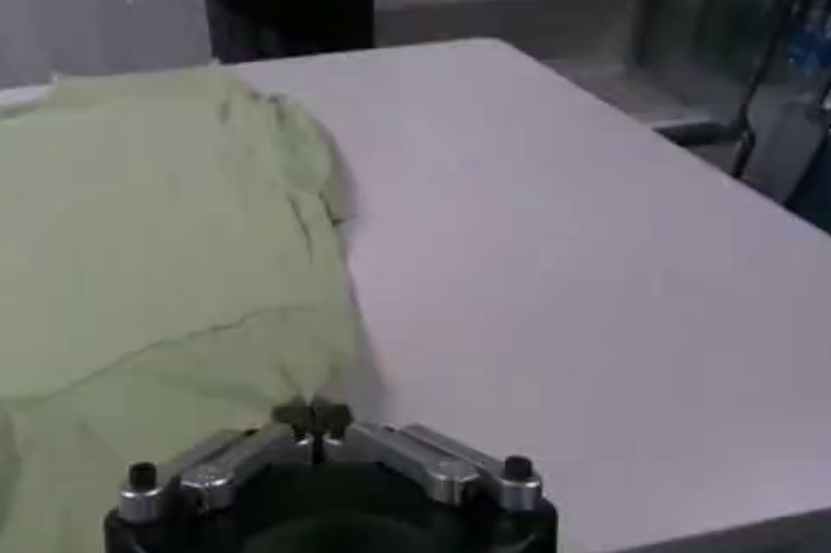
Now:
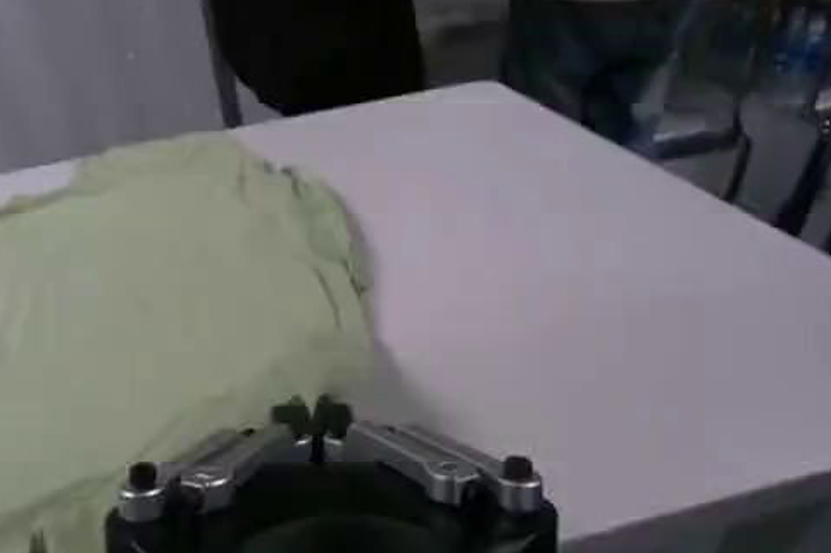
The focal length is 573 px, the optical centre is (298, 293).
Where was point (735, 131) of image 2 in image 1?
[740, 125]
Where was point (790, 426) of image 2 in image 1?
[805, 447]
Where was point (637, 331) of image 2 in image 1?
[634, 322]
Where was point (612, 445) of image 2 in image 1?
[597, 454]
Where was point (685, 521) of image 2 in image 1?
[674, 551]
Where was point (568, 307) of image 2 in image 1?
[558, 288]
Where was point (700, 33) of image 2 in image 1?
[717, 18]
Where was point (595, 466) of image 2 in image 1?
[575, 477]
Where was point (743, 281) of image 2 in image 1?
[759, 275]
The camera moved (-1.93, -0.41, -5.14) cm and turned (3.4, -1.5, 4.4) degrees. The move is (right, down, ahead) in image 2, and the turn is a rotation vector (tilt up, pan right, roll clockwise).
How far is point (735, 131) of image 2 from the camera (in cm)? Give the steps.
Match in image 1: (740, 125)
Lens distortion: small
Without the rotation = (740, 125) rotated by (-3.4, 1.5, -4.4) degrees = (743, 124)
Parallax in x = 743 − 735 = 8 px, too small to triangulate
Depth ≈ 142.3 cm
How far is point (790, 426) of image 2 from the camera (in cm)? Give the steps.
Match in image 1: (805, 447)
Lens distortion: small
Without the rotation = (805, 447) rotated by (-3.4, 1.5, -4.4) degrees = (853, 446)
Parallax in x = 853 − 790 = 63 px
Pixels from centre = 853 − 298 = 555 px
Depth = (focal length × move right − pixels from centre × move ahead) ÷ parallax = (573 × (-1.93) − 555 × (-5.14)) ÷ 63 = (-1105.89 − (-2852.7)) ÷ 63 = 1746.81 ÷ 63 = 27.7 cm
